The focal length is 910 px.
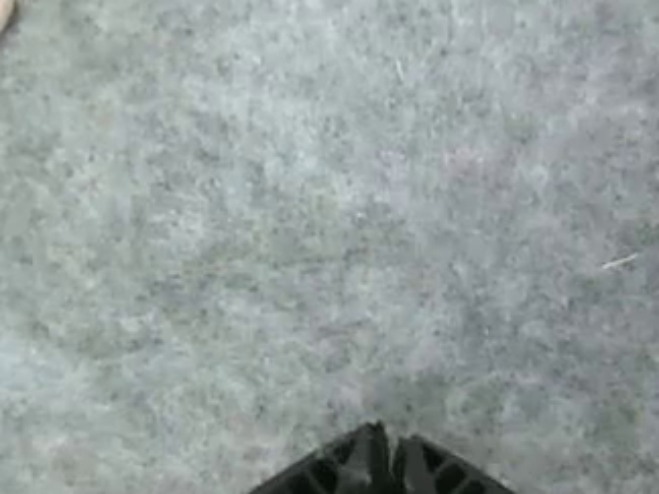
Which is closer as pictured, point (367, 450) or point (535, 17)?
point (367, 450)

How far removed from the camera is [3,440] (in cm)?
14.3

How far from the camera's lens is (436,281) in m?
0.150

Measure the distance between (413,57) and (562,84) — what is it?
26 mm

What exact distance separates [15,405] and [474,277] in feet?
0.240

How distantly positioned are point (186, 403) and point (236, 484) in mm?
15

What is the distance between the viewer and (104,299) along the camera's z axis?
147mm

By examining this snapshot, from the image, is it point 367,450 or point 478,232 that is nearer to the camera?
point 367,450

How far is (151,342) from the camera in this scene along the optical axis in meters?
0.147

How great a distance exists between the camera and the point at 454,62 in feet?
0.516

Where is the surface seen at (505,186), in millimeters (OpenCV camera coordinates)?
(30, -10, 154)

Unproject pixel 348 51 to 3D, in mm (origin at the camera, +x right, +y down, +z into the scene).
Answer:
(3, -32, 156)

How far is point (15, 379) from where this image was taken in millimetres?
145

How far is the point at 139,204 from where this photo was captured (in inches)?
5.92

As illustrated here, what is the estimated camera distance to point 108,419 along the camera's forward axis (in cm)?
14.4

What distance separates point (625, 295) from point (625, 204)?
1.6 cm

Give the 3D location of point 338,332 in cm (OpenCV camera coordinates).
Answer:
(0.1, 1.4, 14.8)

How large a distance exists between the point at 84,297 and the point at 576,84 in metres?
0.088

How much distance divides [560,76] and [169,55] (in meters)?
0.065

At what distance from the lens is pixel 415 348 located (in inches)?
5.82

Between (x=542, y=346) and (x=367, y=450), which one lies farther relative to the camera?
(x=542, y=346)
